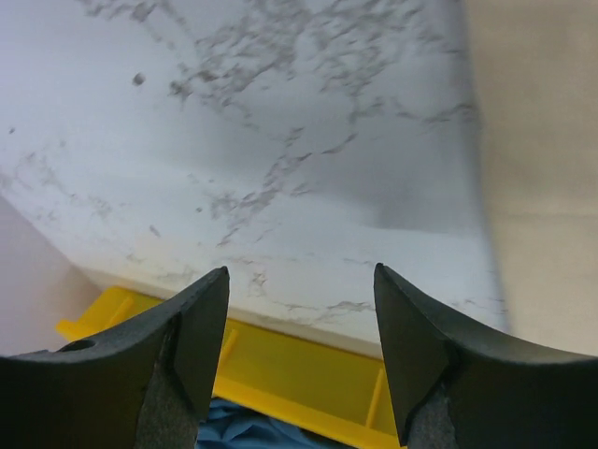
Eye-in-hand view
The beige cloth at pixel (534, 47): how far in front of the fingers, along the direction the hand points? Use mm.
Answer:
Approximately 14 mm.
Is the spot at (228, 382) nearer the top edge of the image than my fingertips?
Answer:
No.
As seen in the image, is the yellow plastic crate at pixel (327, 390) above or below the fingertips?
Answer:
Below.
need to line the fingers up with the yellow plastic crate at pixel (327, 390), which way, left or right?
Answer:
Right.
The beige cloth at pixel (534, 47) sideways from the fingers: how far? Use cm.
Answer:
6.1 cm to the right.
